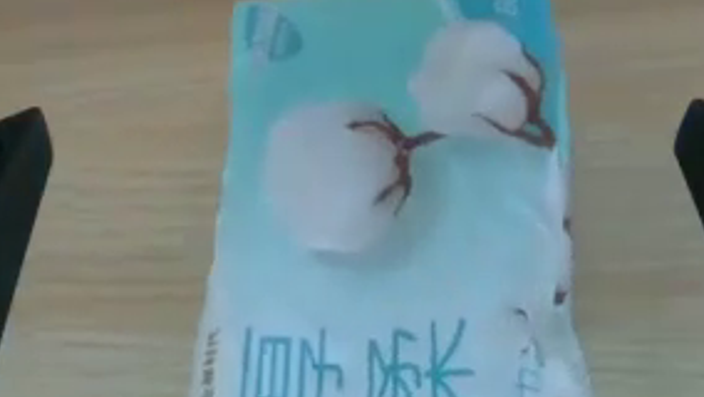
[request] Compared with the point at [266, 31], is the point at [529, 251] farther from the camera? Answer in JSON.
[reply] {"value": false}
[request] Let me know the depth of the point at [177, 365]. Report lengths in metres. Answer in JSON.
[reply] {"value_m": 0.282}
[request] Which one's nearer, the point at [321, 306] or the point at [256, 98]? Answer in JSON.
[reply] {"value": "point at [321, 306]"}
[request] What's the depth of the point at [516, 303] in this frame? Report lengths in metres. Answer in JSON.
[reply] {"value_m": 0.191}
[request] Give me the depth of the point at [534, 214]. Report lengths in metres. Answer in JSON.
[reply] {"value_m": 0.206}
